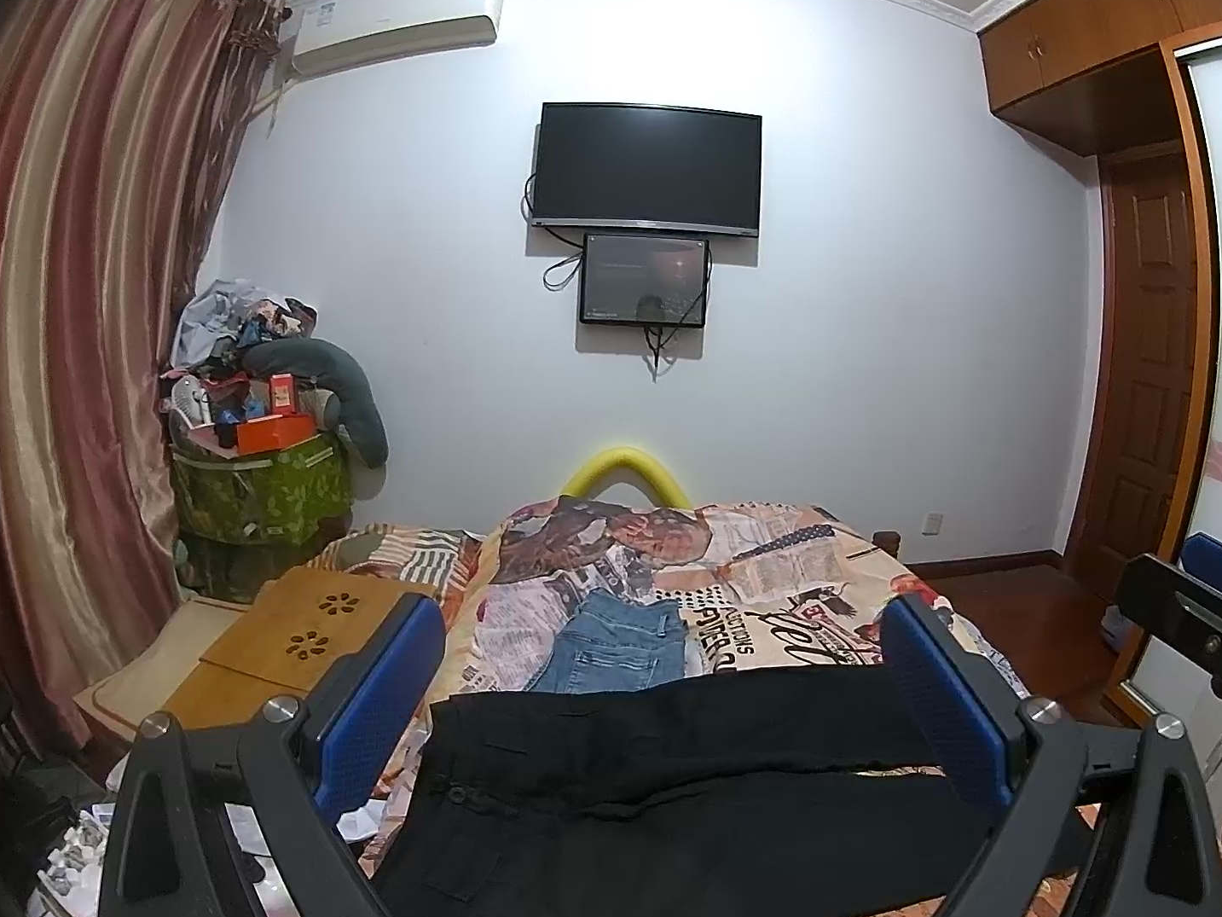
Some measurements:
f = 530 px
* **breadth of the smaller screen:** 40.1 centimetres
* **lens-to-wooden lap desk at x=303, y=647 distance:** 63.9 centimetres
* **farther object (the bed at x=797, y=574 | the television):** the television
